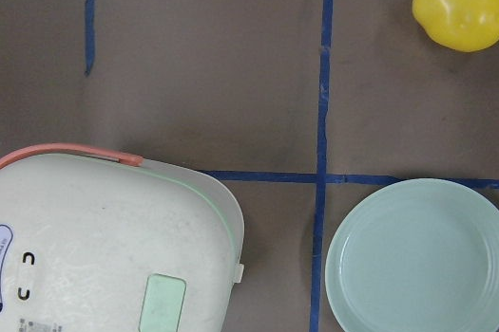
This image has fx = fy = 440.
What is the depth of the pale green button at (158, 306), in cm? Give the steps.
Real size ≈ 2.6 cm
Opposite edges: (144, 303), (181, 311)
Size in pixels = √((181 - 144)² + (311 - 303)²) = 38 px
Distance = focal length · real size / size in pixels = 440 · 2.6 / 38 = 30.1 cm
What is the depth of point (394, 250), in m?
0.471
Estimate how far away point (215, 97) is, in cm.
46.2
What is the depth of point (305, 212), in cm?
47.6
